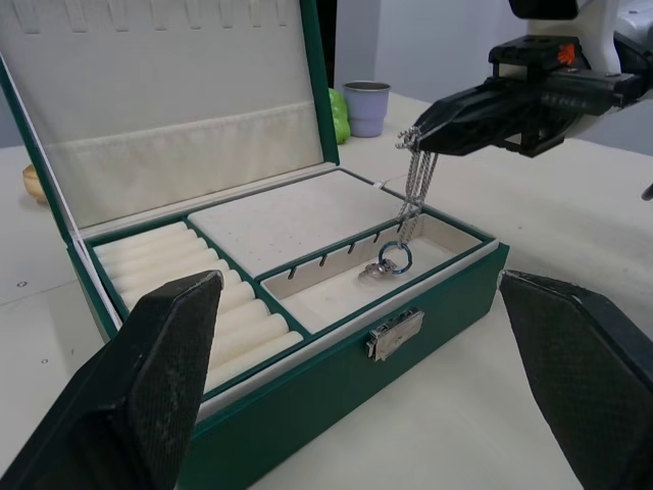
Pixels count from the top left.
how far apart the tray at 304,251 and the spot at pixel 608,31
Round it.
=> The Euclidean distance from the tray at 304,251 to the spot at pixel 608,31 measures 0.20 metres.
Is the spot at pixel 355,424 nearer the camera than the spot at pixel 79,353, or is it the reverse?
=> Of the spot at pixel 355,424 and the spot at pixel 79,353, the camera is closer to the spot at pixel 355,424.
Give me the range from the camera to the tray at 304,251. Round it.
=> The range from the camera to the tray at 304,251 is 0.25 metres.
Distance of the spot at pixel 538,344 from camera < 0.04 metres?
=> no
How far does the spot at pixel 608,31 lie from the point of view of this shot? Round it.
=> Along the camera's viewing axis, the spot at pixel 608,31 is 0.20 metres out.
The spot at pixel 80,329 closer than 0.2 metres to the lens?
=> no
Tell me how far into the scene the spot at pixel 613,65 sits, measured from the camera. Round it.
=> The distance between the lens and the spot at pixel 613,65 is 0.21 metres.
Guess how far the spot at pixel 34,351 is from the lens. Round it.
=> From the lens, the spot at pixel 34,351 is about 0.25 metres away.
